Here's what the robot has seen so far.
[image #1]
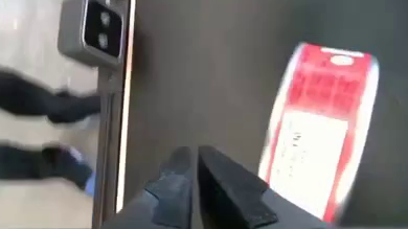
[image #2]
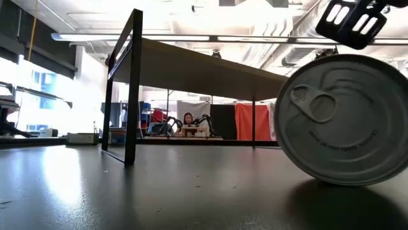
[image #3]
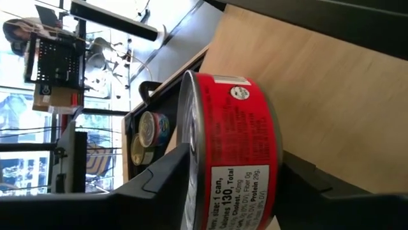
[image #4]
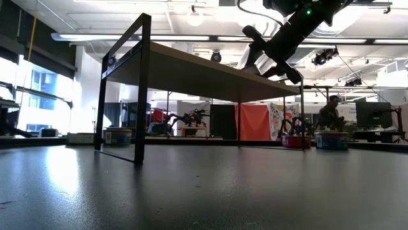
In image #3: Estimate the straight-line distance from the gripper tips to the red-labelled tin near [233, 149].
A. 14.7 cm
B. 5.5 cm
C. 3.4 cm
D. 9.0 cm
C.
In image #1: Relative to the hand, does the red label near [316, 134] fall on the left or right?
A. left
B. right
B.
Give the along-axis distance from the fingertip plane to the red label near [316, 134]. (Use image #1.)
0.6 cm
